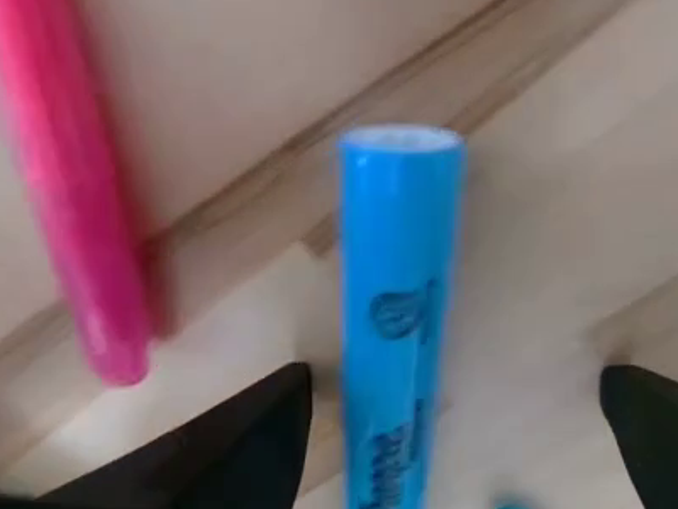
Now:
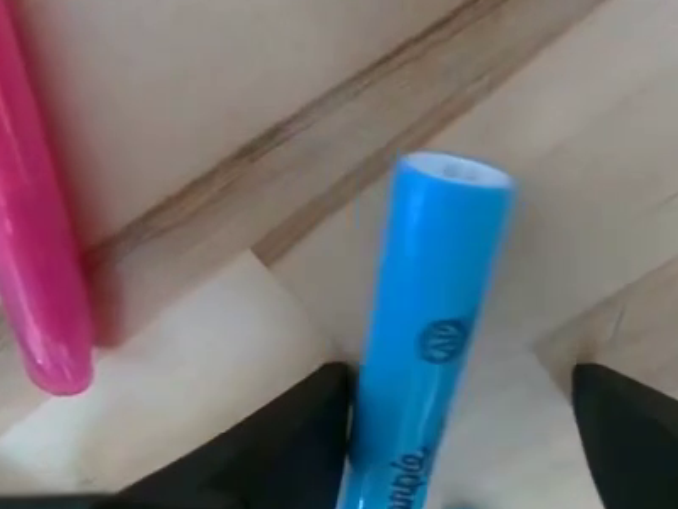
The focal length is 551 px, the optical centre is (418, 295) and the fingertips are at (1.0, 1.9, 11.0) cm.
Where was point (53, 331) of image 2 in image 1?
[110, 322]
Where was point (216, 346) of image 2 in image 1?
[268, 335]
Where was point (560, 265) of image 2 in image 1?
[599, 258]
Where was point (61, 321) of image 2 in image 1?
[118, 312]
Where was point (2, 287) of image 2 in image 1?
[63, 278]
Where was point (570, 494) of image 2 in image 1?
[618, 488]
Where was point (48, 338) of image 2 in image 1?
[106, 329]
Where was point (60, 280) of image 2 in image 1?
[116, 271]
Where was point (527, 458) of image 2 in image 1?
[575, 451]
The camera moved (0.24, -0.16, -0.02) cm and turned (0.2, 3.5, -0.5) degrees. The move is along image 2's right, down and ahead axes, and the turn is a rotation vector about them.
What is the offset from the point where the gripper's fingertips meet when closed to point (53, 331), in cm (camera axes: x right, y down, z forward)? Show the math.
Same point in image 1: (110, 322)
Lens distortion: small, but the point shifts too little to triangulate reliably
Depth by eye ≈ 9.3 cm
Right of the camera = (x - centre x) * depth / focal length = (53 - 418) * 9.3 / 551 = -6.2 cm
Down from the camera = (y - centre y) * depth / focal length = (331 - 295) * 9.3 / 551 = 0.6 cm
From the fingertips = (right, down, depth) - fingertips = (-6.2, 0.6, 9.3) - (1.0, 1.9, 11.0) = (-7.2, -1.3, -1.7) cm
Would the fingertips close on that exact spot? no
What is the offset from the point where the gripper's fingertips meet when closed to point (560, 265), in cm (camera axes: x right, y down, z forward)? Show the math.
Same point in image 1: (599, 258)
Lens distortion: small
Corrected for the turn = (599, 258) rotated by (-0.2, -3.5, 0.5) degrees = (563, 262)
Shift in x = 563 - 560 = 3 px, too small to triangulate
Depth by eye ≈ 9.8 cm
Right of the camera = (x - centre x) * depth / focal length = (560 - 418) * 9.8 / 551 = 2.5 cm
Down from the camera = (y - centre y) * depth / focal length = (265 - 295) * 9.8 / 551 = -0.5 cm
From the fingertips = (right, down, depth) - fingertips = (2.5, -0.5, 9.8) - (1.0, 1.9, 11.0) = (1.5, -2.4, -1.2) cm
Would the fingertips close on that exact spot? no
